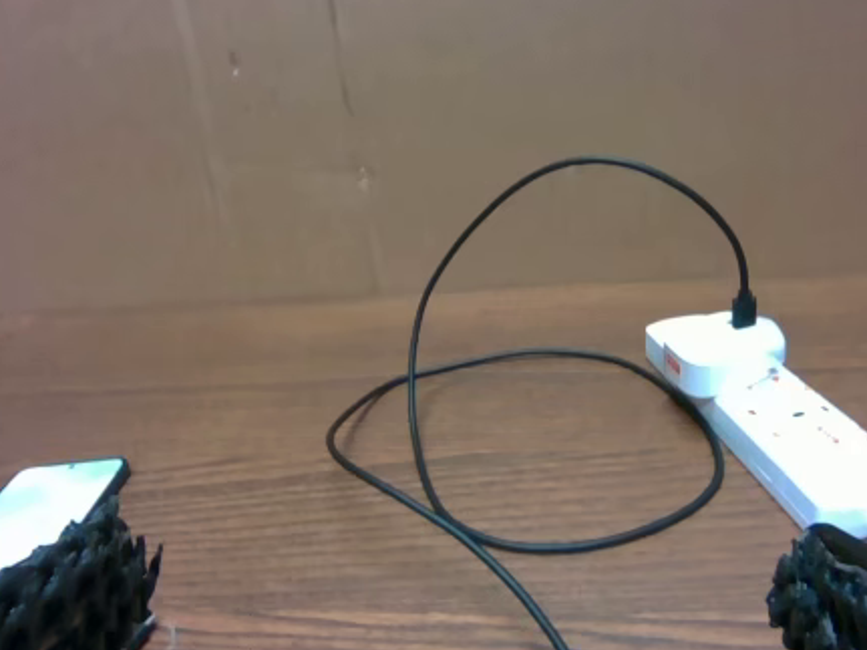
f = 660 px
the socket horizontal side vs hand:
Right.
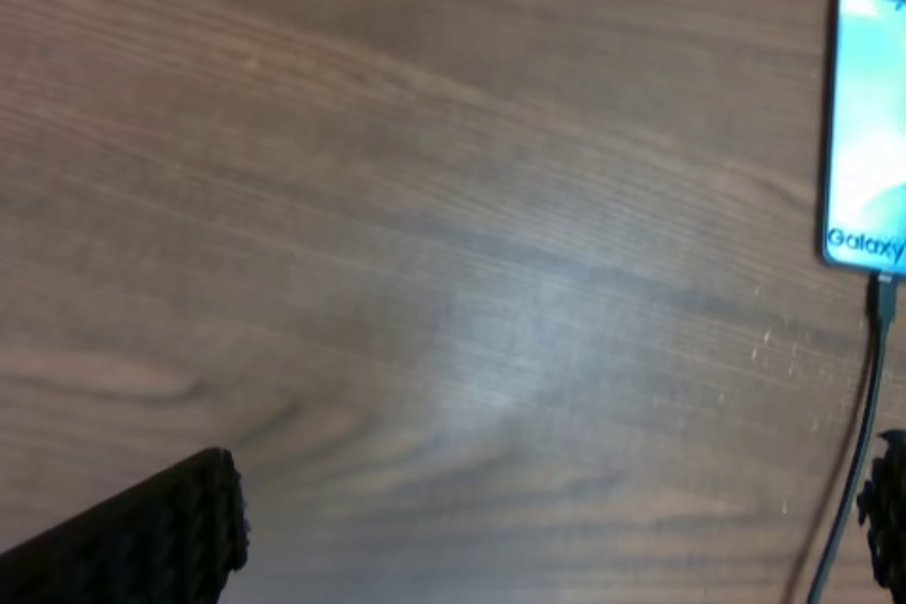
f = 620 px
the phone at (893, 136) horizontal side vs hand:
Right.
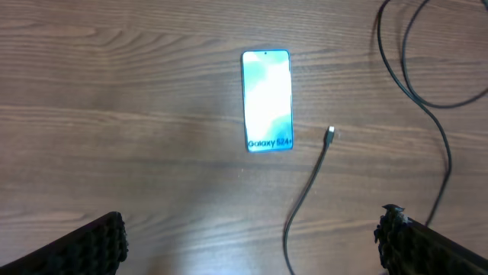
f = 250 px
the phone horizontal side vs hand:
Right.
